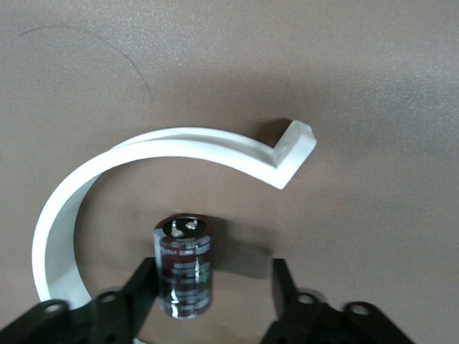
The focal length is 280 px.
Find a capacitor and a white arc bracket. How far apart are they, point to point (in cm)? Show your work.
Capacitor: pixel (182, 236), depth ≈ 13.1 cm
White arc bracket: pixel (275, 165), depth ≈ 11.7 cm
Gap in the image plane ≈ 5.3 cm
Depth gap = 13.1 - 11.7 = 1.4 cm
Total distance = √(gap in the image plane² + depth gap²) = √(5.3² + 1.4²) = 5.5 cm
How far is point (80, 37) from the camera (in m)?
0.12
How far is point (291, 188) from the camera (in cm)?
14.3
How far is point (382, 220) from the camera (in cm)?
14.7
